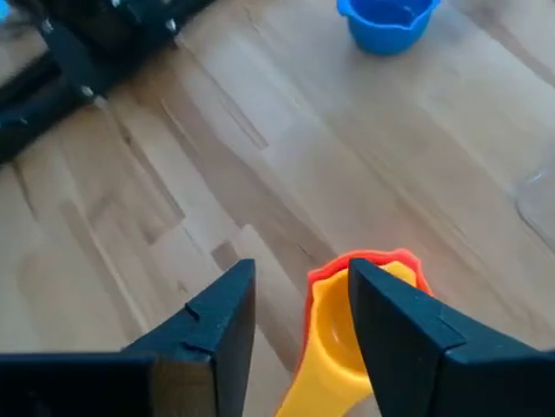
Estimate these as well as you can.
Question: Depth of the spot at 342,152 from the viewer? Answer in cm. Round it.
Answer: 33

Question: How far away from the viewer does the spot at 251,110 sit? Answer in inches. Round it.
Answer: 14

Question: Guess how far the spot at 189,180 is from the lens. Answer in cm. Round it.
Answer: 35

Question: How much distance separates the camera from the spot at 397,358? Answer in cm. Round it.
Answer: 8

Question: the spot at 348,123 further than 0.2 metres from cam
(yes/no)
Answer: Yes.

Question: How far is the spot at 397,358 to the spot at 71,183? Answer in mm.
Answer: 387

